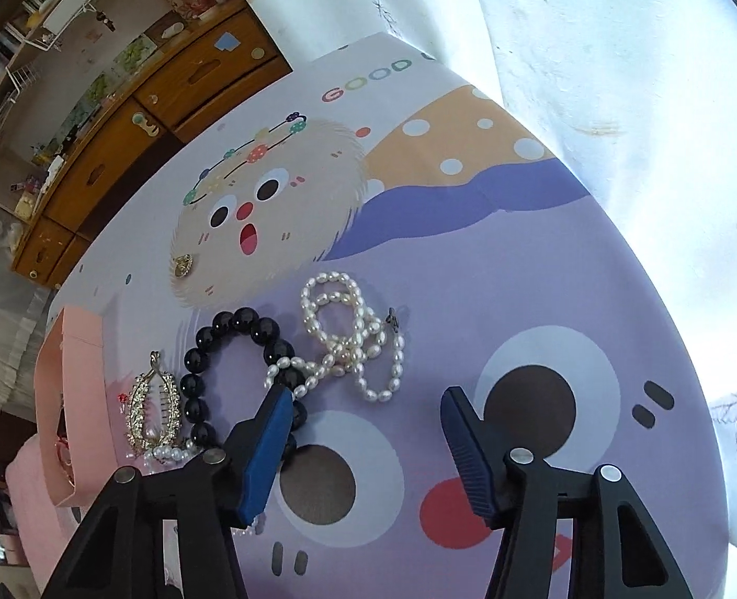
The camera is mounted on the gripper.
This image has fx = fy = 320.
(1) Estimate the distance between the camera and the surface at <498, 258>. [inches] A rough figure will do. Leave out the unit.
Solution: 6
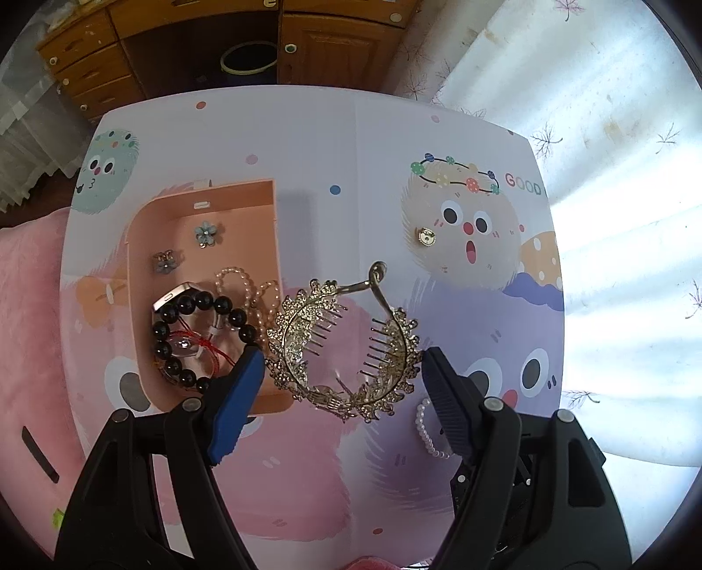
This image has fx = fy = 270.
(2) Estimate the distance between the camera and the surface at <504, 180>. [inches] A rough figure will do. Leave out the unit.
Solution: 12
